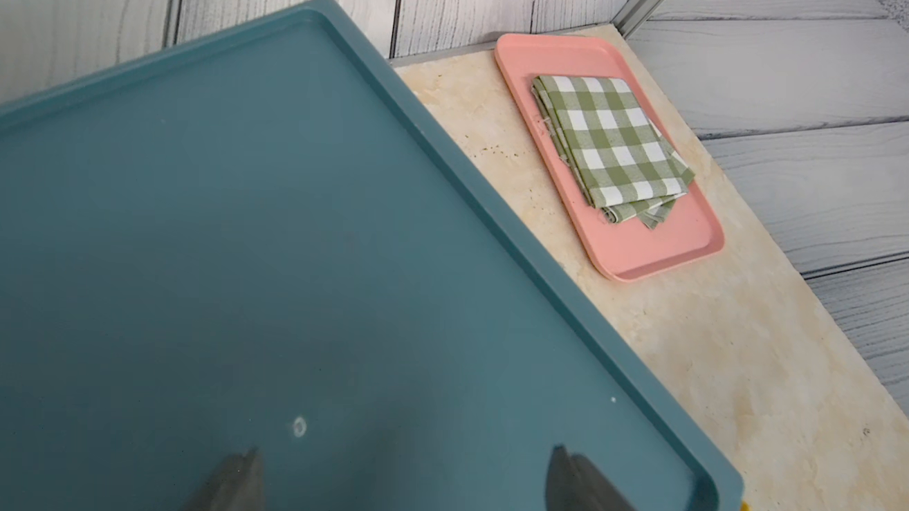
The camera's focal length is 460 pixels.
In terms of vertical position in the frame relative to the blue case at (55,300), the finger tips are further down.
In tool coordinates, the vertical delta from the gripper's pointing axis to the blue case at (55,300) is 2.5cm up.
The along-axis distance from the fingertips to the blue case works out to 2.0cm.
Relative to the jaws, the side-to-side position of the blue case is 7.4cm to the left.
